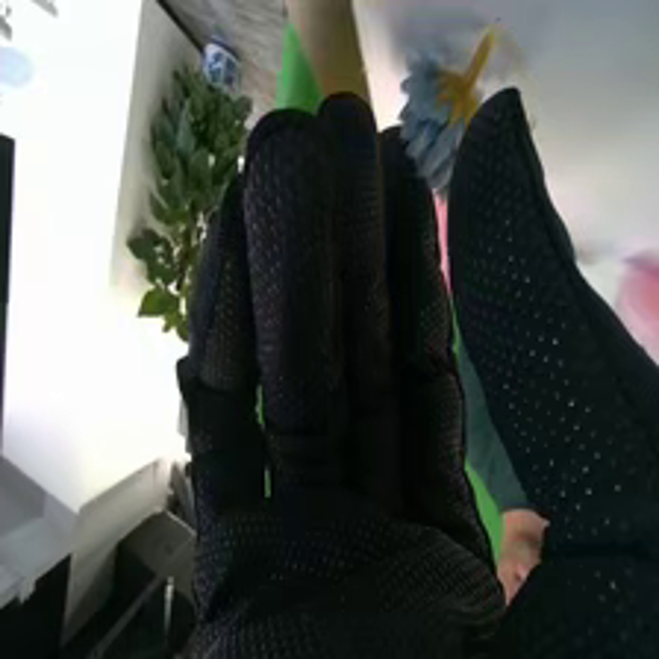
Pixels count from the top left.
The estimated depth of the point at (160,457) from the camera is 3.09 m.
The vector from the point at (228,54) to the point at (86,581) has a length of 2.50 m.
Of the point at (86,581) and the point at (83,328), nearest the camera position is the point at (83,328).
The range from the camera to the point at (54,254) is 2.11 m.
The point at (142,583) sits 2.74 m from the camera.
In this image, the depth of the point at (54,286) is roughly 2.14 m.
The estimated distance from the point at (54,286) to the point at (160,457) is 1.27 m.
